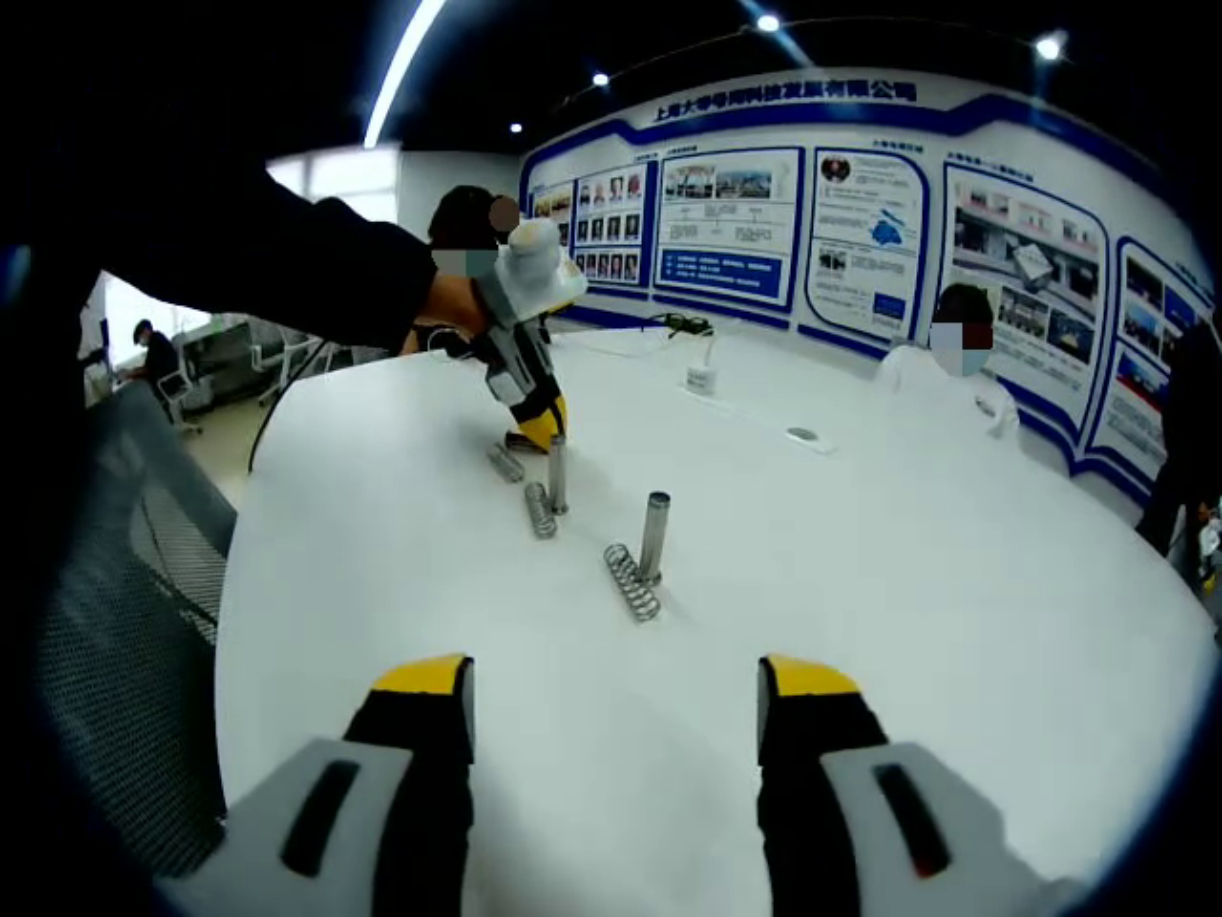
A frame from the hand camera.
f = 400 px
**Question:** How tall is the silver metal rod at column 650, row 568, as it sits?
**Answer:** 5.6 cm

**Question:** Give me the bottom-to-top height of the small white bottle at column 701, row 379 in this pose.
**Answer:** 3.9 cm

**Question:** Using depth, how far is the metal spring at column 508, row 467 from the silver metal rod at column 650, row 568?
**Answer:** 16.2 cm

